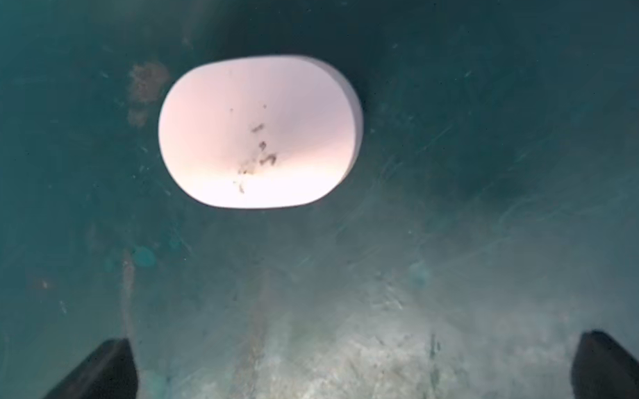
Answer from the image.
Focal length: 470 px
Taking the peach case at pixel [260, 132] as the closer one, how much farther is the point at [396, 209]?
(A) 3 mm (B) 12 mm (C) 6 mm (D) 24 mm
(D) 24 mm
is the point at [430, 185] nearer to camera compared to the point at [577, 392]
(A) Yes (B) No
(B) No
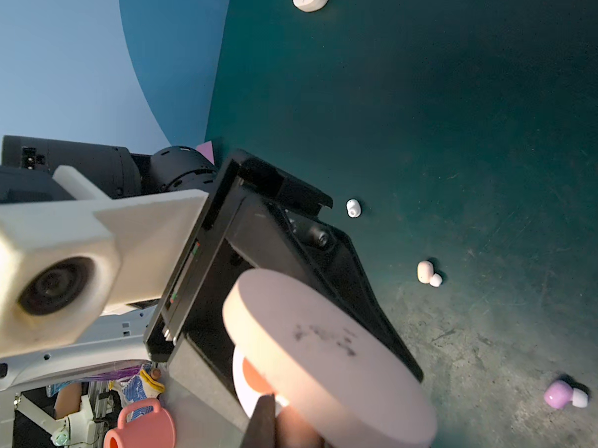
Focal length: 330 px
Taking the point at [535, 433] as the closer one, how much farther is the point at [94, 49]?
(A) 487 mm (B) 309 mm
(B) 309 mm
is the point at [63, 104] nearer to camera compared to the point at [273, 442]
(A) Yes (B) No
(B) No
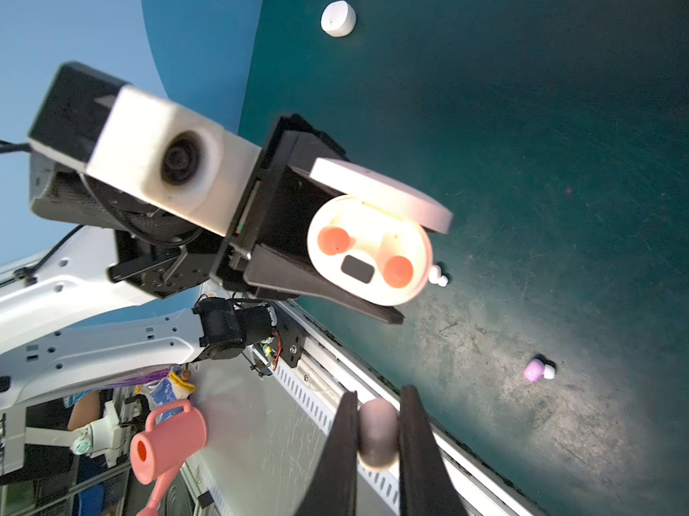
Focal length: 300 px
Taking the case at pixel [368, 253] as the closer one, how much farther is the point at [293, 24]?
(A) 673 mm (B) 422 mm (C) 1076 mm (D) 264 mm
(B) 422 mm
is the point at [293, 123] nearer to camera compared to the pink watering can at pixel [165, 442]
(A) Yes (B) No
(A) Yes
